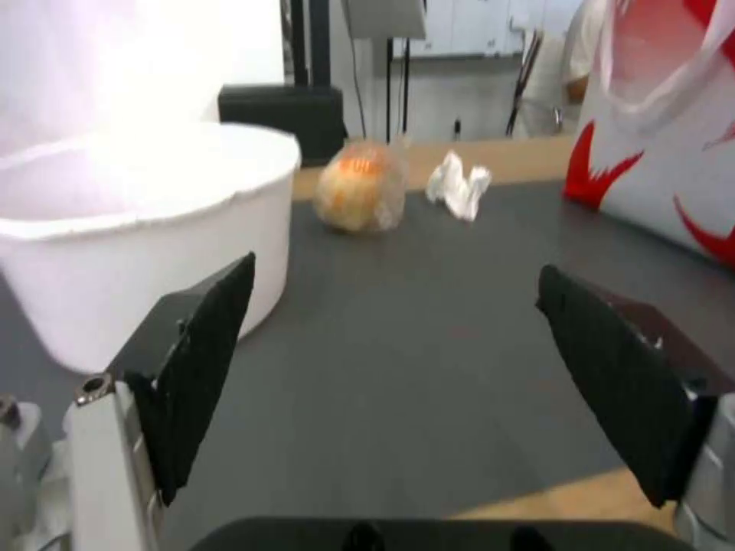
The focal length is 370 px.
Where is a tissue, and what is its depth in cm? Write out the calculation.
Location: (460, 193)
Edge pixels: (432, 173), (479, 197)
Size in pixels = sqrt((479 - 432)**2 + (197 - 173)**2) = 53 px
Real size ~ 6.7 cm
Distance from the camera = focal length * real size / size in pixels = 370 * 6.7 / 53 = 46.8 cm
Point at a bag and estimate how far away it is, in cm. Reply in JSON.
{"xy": [651, 163], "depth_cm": 39.1}
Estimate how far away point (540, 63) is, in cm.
224.1
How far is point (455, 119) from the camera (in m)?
3.25
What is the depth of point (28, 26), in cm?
60.7
